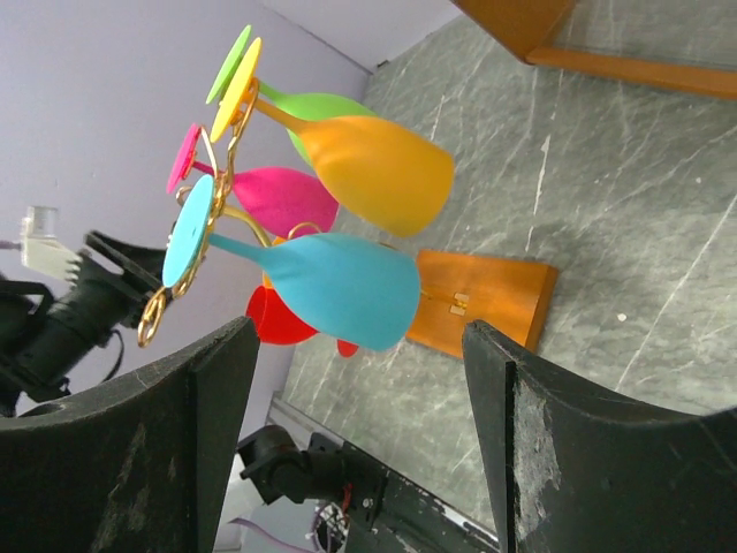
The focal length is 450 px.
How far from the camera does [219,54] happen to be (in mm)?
828

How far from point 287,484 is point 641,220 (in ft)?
1.62

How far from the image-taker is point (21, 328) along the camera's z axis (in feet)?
1.33

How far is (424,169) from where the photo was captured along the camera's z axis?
1.136 ft

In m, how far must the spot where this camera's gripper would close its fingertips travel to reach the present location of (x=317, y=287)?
0.17

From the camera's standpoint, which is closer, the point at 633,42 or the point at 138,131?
the point at 633,42

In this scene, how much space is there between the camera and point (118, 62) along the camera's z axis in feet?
2.42

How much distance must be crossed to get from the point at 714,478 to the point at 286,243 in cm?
29.6

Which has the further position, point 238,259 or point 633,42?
point 238,259

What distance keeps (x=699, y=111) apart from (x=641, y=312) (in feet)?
0.61

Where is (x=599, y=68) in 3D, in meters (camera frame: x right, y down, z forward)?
(0.230, -0.212, 0.464)

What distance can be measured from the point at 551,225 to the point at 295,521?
1.931 feet

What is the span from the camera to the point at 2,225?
66.0cm

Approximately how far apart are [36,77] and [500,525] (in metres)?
0.87

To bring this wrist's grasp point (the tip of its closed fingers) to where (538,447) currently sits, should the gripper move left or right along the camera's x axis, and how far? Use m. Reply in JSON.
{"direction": "right", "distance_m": 0.033}

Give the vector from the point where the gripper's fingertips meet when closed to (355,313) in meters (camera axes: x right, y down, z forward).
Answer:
(-0.012, 0.012, 0.171)

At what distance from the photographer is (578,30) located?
53.4 centimetres

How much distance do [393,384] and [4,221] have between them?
0.62m

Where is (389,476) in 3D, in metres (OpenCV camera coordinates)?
(0.016, 0.257, 0.570)

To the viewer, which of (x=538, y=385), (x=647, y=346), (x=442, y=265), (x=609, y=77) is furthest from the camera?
(x=442, y=265)

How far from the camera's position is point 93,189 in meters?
0.72

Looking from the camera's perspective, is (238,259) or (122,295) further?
(238,259)

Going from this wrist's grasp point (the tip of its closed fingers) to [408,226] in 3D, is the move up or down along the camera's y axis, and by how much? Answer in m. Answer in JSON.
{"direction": "up", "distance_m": 0.054}

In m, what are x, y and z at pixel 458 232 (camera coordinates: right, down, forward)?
(0.109, -0.055, 0.604)

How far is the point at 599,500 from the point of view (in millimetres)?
62

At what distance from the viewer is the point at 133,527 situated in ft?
0.25

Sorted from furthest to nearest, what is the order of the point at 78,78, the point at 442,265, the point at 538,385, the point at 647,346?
the point at 78,78 → the point at 442,265 → the point at 647,346 → the point at 538,385
